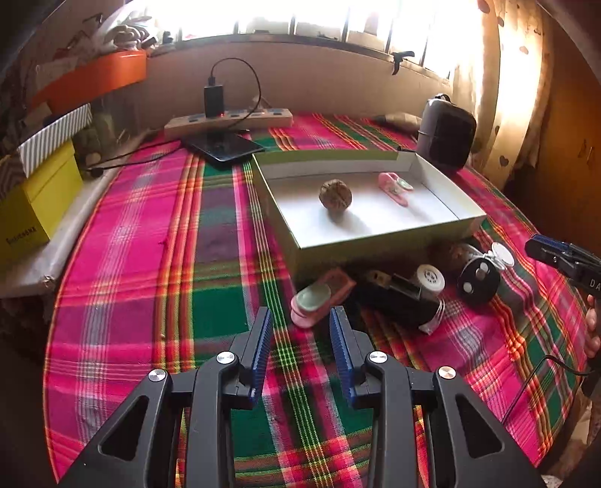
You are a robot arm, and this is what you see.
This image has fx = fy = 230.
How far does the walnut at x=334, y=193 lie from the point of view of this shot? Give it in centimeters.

21 cm

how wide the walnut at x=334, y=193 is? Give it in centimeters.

3 cm

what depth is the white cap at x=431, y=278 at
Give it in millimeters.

158 mm

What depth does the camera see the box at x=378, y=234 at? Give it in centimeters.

16 cm

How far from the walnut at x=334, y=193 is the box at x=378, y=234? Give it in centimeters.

7 cm

